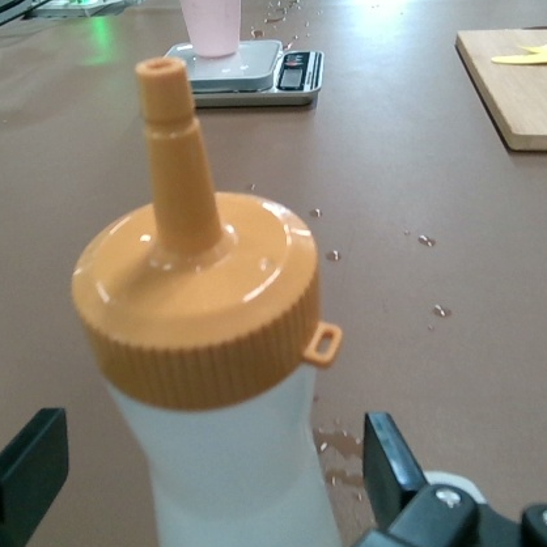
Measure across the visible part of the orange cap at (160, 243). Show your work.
True size ~ 4.6 cm
Opposite edges: (73, 278), (270, 201)
Size in pixels = sqrt((270 - 73)**2 + (278 - 201)**2) = 212 px
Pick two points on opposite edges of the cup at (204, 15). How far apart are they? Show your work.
True size ~ 6.5 cm
Opposite edges: (183, 15), (240, 15)
Size in pixels = 240 - 183 = 57 px
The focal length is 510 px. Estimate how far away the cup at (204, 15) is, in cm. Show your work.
Depth = focal length * true size / size in pixels = 510 * 6.5 / 57 = 58.2 cm
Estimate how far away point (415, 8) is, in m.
0.874
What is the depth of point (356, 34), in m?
0.777
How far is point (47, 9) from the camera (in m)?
1.051
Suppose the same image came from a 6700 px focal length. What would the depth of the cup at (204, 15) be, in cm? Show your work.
Depth = focal length * true size / size in pixels = 6700 * 6.5 / 57 = 764.0 cm
